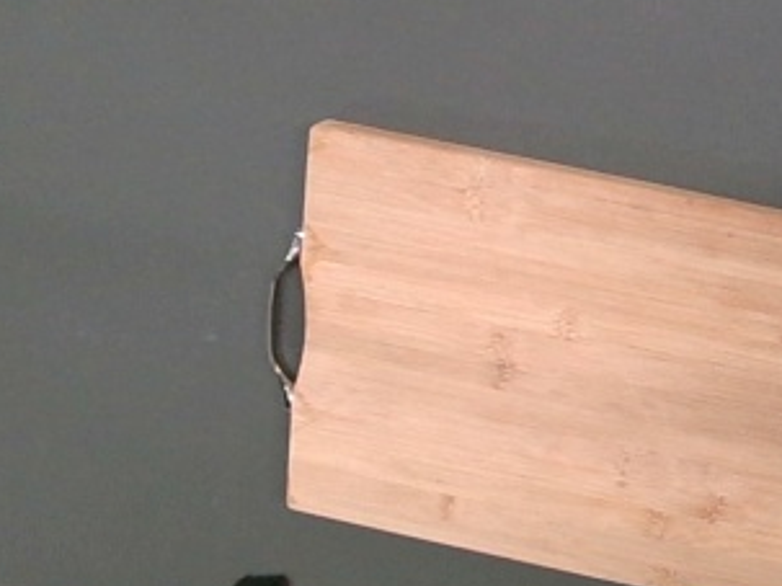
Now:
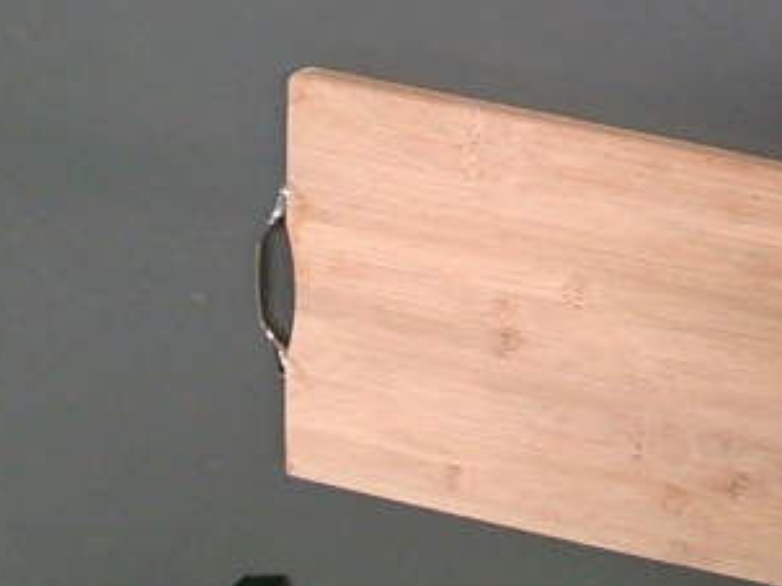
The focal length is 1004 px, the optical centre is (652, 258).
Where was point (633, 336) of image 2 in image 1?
[619, 367]
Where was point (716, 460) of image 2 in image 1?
[695, 486]
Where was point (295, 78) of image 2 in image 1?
[315, 129]
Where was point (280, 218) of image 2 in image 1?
[294, 258]
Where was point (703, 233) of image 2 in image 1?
[683, 269]
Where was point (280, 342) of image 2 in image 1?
[287, 377]
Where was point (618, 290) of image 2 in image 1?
[605, 323]
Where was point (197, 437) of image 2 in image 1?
[201, 474]
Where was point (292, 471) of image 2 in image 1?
[293, 504]
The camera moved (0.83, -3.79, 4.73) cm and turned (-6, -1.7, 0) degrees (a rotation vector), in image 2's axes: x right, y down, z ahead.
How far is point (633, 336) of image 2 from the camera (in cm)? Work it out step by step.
Same point in image 1: (619, 367)
Lens distortion: small
Without the rotation = (619, 367) rotated by (6, 1.7, 0) degrees = (649, 261)
Disparity in y = 261 - 336 = -75 px
Pixels from centre = 261 - 258 = 3 px
Depth = (focal length * move down - pixels from centre * move ahead) / disparity = (1004 * (-3.79) - 3 * 4.73) / (-75) = (-3805.16 - 14.19) / (-75) = -3819.35 / (-75) = 50.9 cm
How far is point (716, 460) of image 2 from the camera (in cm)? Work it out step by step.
Same point in image 1: (695, 486)
Lens distortion: small
Without the rotation = (695, 486) rotated by (6, 1.7, 0) degrees = (724, 378)
Disparity in y = 378 - 460 = -82 px
Pixels from centre = 378 - 258 = 120 px
Depth = (focal length * move down - pixels from centre * move ahead) / disparity = (1004 * (-3.79) - 120 * 4.73) / (-82) = (-3805.16 - 567.6) / (-82) = -4372.76 / (-82) = 53.3 cm
